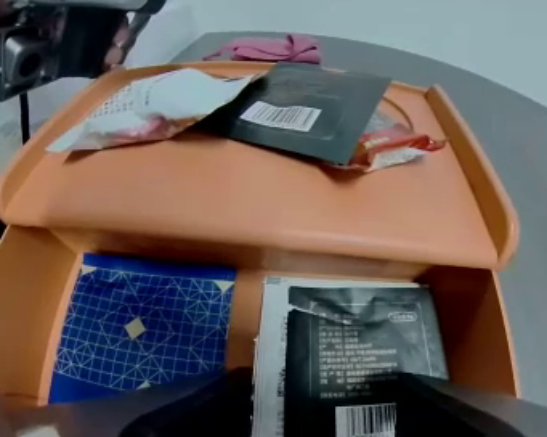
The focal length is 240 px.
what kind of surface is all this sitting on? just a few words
a grey tabletop

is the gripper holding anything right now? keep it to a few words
nothing that i can see

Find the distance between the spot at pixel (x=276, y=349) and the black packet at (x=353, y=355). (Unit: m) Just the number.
0.037

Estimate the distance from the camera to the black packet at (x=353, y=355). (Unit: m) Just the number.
0.097

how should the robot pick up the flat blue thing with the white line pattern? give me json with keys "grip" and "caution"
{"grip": "pinch it gently by a free edge", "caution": "lift slowly so it doesn't snag on the sides of the compartment"}

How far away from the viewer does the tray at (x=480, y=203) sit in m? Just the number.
0.082

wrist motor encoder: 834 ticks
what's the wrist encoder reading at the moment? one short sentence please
the wrist motor encoder reads 834 ticks.

